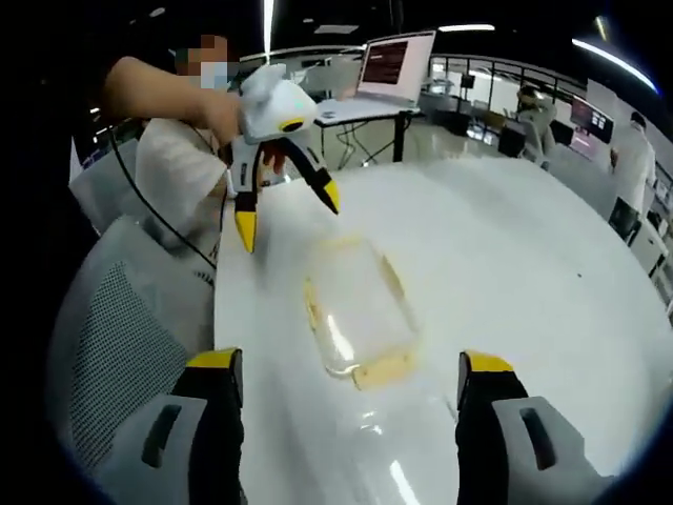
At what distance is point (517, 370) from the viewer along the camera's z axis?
169 millimetres

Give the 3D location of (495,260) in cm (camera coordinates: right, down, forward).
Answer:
(23.4, 0.6, 28.8)

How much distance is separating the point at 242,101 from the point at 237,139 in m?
0.045

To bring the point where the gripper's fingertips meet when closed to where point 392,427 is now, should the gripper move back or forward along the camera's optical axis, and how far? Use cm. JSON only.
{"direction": "forward", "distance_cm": 2.5}

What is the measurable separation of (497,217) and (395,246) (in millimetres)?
251

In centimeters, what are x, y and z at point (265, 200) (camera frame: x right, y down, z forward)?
(-16.7, -11.8, 43.9)

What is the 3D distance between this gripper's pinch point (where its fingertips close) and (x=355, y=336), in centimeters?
10.0

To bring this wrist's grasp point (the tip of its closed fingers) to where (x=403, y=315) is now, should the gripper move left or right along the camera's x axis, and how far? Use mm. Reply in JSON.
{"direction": "right", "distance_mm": 54}

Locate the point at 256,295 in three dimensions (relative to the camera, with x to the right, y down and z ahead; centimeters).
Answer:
(-11.4, 5.0, 26.7)

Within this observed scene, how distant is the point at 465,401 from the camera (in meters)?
0.065

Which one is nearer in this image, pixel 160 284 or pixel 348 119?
pixel 160 284

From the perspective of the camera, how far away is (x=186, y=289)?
0.238 metres

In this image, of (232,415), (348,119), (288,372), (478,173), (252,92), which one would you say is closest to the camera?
(232,415)

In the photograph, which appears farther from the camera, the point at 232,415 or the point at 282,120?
the point at 282,120

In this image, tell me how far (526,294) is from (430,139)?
3711mm

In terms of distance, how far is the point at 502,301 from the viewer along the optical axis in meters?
0.237

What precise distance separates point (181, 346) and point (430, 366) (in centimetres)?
27.2

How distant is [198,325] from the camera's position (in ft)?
0.749

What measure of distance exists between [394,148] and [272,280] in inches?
26.41

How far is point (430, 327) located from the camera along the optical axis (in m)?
0.224

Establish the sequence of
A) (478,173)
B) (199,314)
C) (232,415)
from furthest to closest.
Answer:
(478,173) → (199,314) → (232,415)

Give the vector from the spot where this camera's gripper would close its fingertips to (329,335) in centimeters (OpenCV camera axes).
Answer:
(-2.7, 2.8, 9.8)

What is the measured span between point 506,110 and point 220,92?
16.722 feet

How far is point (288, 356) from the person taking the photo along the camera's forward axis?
210mm

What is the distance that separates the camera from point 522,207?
402 millimetres

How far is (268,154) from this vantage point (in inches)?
10.14

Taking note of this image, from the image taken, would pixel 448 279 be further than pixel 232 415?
Yes
